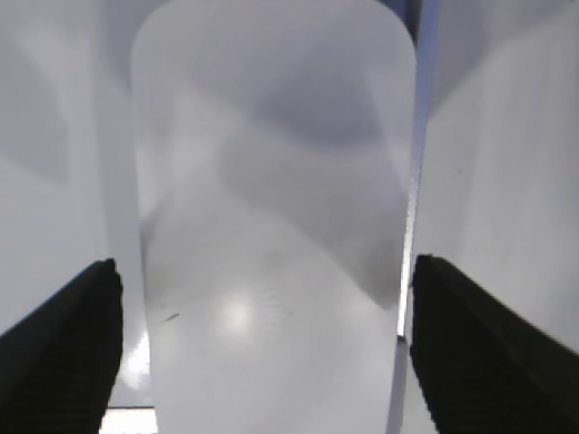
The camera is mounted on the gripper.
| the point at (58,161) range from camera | 155 millimetres. |
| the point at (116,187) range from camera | 159 millimetres. |
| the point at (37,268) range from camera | 168 millimetres. |
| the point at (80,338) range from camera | 96 millimetres. |
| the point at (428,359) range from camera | 113 millimetres. |
